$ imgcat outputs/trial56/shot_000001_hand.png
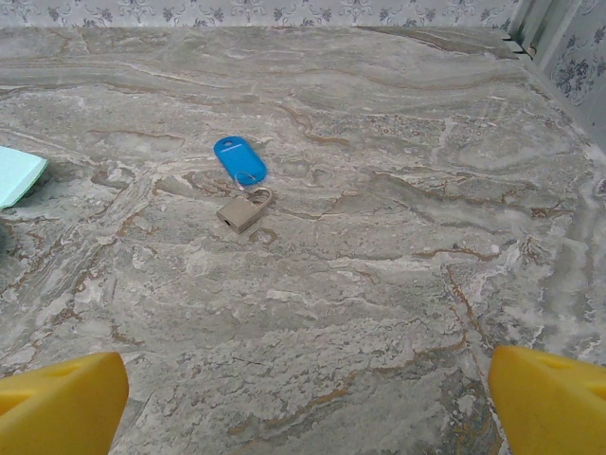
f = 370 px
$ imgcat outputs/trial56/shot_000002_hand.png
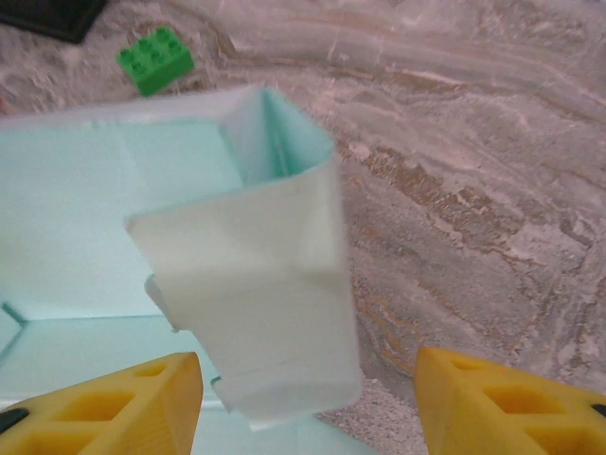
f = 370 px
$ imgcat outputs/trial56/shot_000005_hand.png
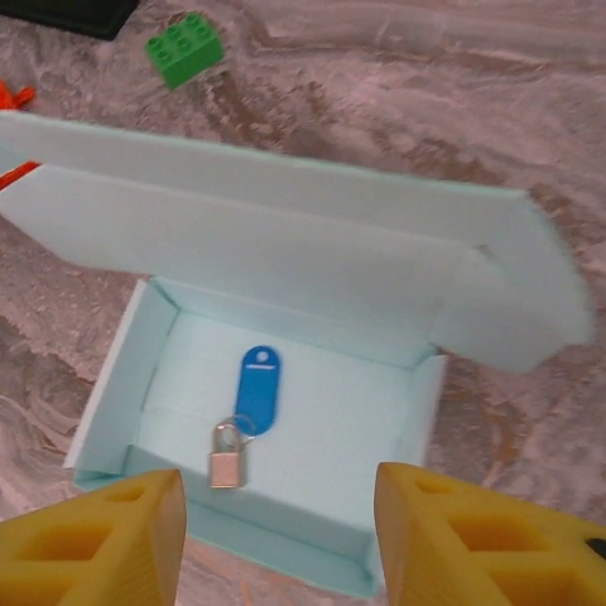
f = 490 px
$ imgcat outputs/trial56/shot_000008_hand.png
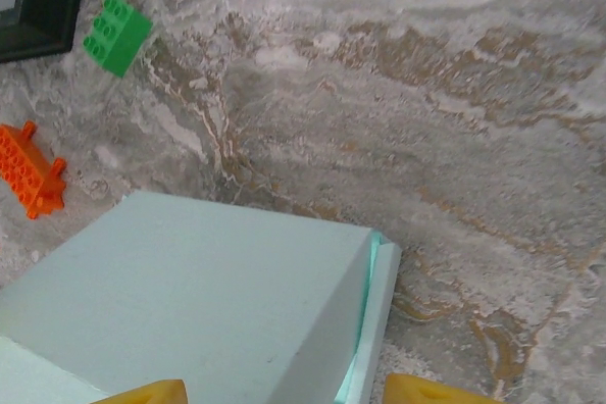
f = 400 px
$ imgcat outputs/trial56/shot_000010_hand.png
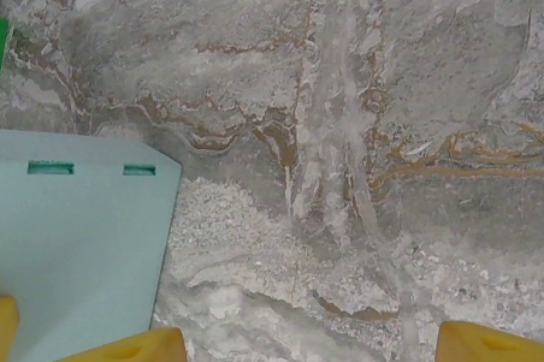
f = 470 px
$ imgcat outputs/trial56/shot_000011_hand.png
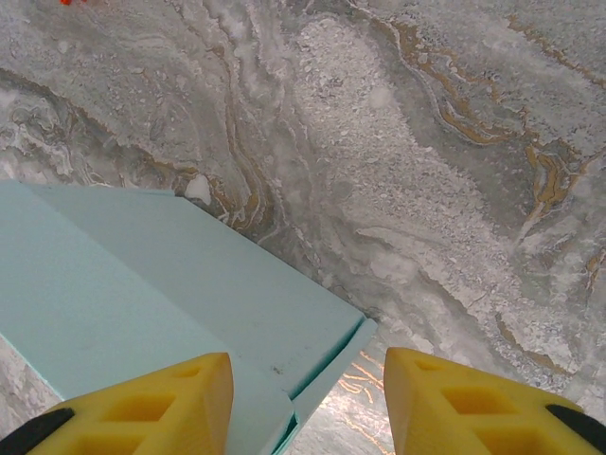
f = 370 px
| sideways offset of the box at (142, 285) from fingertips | 2 inches left. |
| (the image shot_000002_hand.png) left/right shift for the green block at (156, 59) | 4 inches left. |
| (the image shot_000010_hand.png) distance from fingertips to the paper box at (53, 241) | 6 inches. |
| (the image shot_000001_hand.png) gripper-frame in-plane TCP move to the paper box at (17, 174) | 7 inches left; 0 inches up. |
